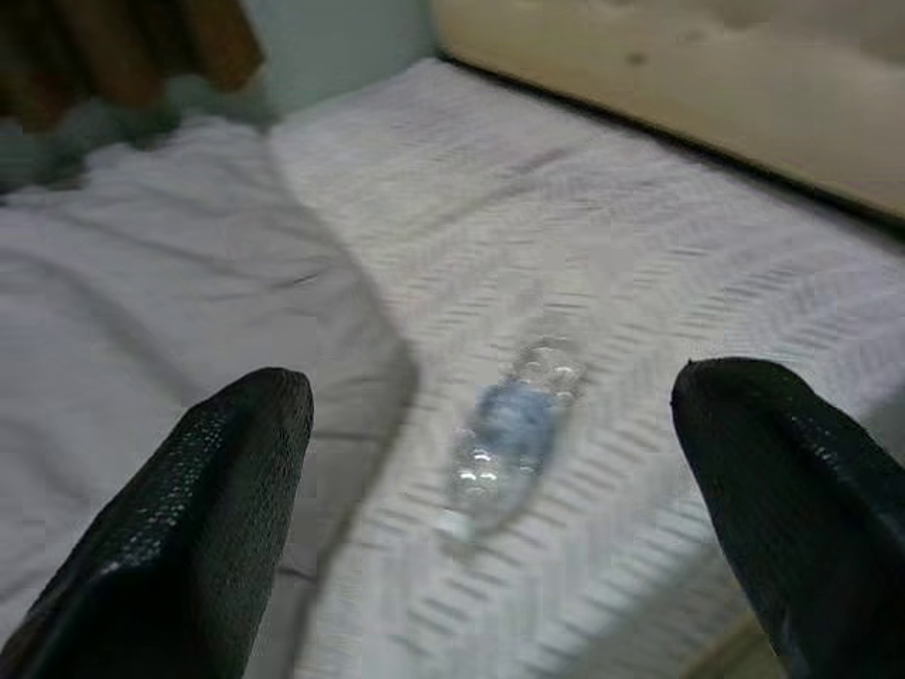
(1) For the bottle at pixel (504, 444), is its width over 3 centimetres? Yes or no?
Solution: yes
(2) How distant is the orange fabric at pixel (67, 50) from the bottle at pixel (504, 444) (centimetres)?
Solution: Around 86.0 centimetres, point to point.
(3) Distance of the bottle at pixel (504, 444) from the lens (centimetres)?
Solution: That's 41.7 centimetres.
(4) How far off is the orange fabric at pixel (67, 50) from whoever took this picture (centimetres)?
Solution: Close to 81.5 centimetres.
